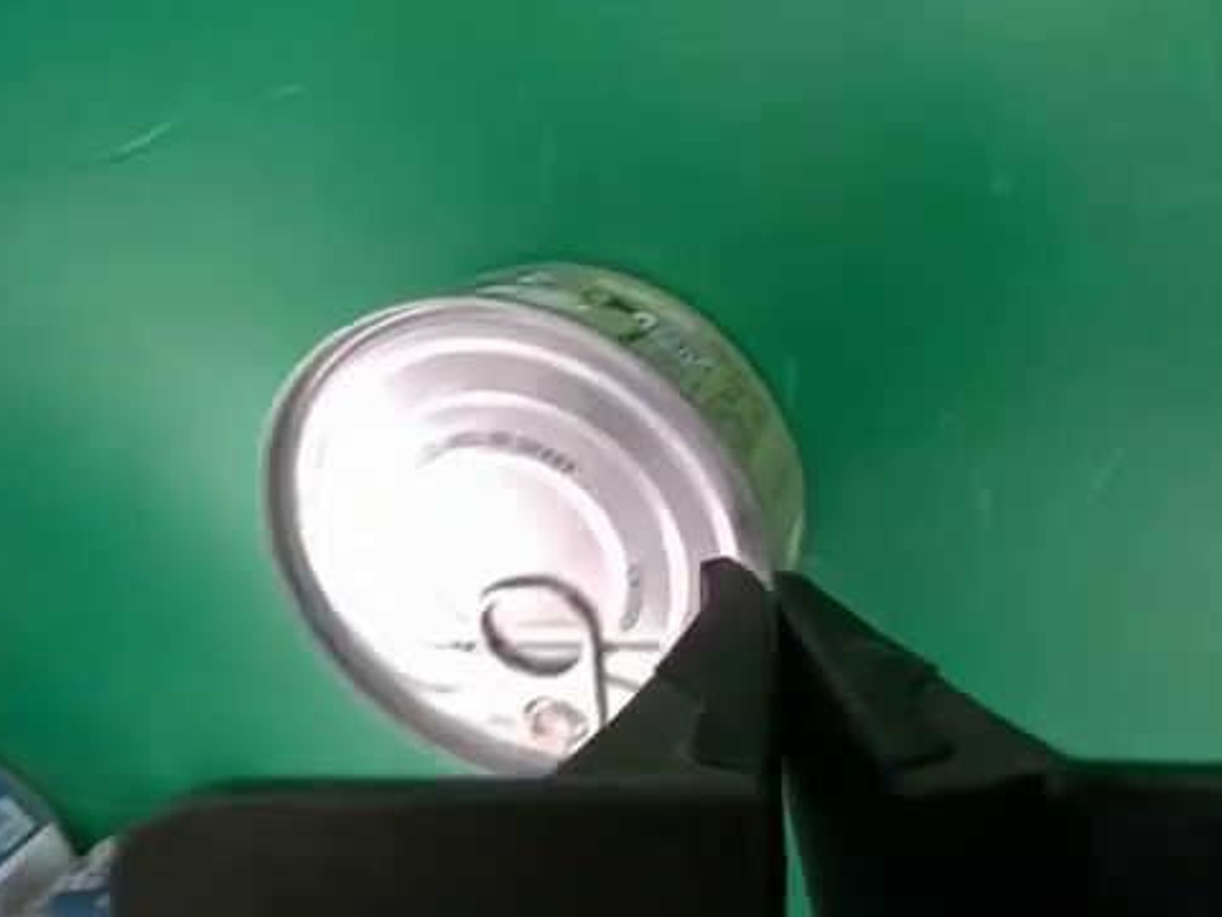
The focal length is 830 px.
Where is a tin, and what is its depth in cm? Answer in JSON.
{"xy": [530, 441], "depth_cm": 12.5}
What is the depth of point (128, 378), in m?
0.18
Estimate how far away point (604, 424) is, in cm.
12.2
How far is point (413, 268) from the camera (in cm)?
15.2
